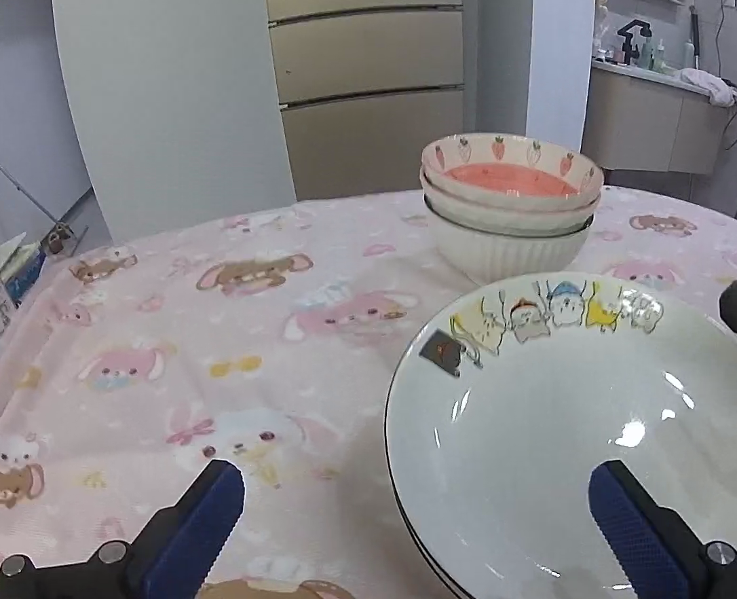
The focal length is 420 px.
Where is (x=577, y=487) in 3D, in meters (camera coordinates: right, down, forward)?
(0.092, 0.083, 0.155)

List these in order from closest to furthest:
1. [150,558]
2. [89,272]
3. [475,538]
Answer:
1. [150,558]
2. [475,538]
3. [89,272]

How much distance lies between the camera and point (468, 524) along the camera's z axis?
14.2cm

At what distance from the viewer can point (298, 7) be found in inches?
34.80

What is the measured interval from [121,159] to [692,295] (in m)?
1.90

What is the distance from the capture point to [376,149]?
1.16m

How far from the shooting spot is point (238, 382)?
0.779 ft

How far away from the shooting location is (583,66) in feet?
3.64

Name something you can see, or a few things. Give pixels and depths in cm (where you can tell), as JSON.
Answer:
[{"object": "beige fridge", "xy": [369, 40], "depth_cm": 96.7}, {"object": "pink tablecloth", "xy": [179, 360], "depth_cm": 25.9}, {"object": "white plate", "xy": [587, 462]}]

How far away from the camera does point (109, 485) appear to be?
0.18 m

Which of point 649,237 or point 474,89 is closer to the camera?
point 649,237

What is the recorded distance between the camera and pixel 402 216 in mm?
388

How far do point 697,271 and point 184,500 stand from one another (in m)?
0.40

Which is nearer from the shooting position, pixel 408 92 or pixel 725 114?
pixel 408 92

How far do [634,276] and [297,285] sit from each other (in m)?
0.27

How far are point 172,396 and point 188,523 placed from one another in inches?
6.98

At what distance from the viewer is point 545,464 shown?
168 mm

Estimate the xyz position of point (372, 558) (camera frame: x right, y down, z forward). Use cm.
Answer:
(-0.1, 10.6, 14.8)
